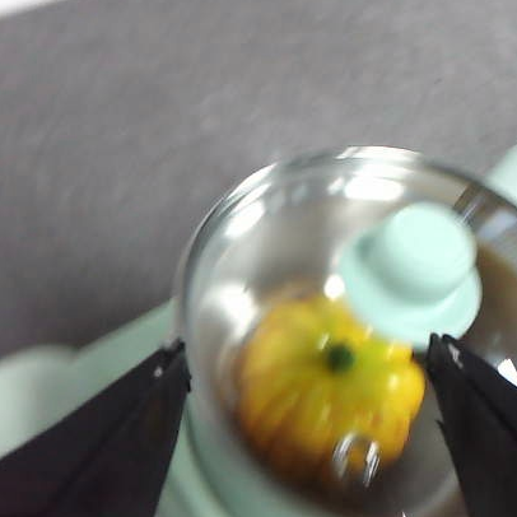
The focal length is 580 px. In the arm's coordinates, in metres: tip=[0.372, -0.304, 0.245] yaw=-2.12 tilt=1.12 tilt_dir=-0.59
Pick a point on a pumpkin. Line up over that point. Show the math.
Pumpkin: at (327, 389)
Where the gripper would land: (291, 486)
Offset right in the image: about 0.014 m
Offset up in the image: about 0.040 m
Image right, in the arm's axes = (cos(yaw), sin(yaw)) = (cos(-2.12), sin(-2.12)) = (-0.522, -0.853)
Image up, in the arm's axes = (-sin(yaw), cos(yaw)) = (0.853, -0.522)
Move = offset right * image right + offset up * image up = 0.014 * (-0.522, -0.853) + 0.040 * (0.853, -0.522) = (0.027, -0.033) m
Goal = tip + move = (0.372, -0.304) + (0.027, -0.033) = (0.399, -0.337) m
Length of the move = sqrt(0.027^2 + (-0.033)^2) = 0.043 m
Lined up to begin with (within 0.02 m)? 0.043 >= 0.02, so no
